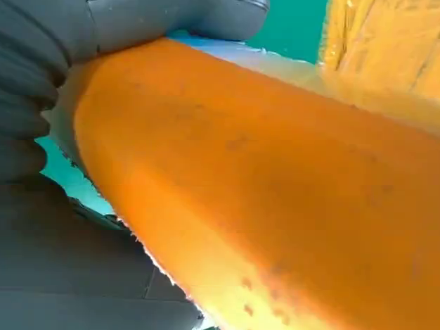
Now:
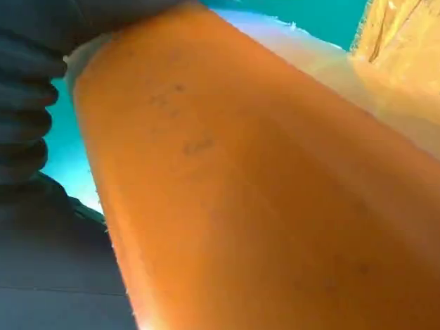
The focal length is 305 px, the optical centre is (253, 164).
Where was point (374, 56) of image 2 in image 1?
[343, 53]
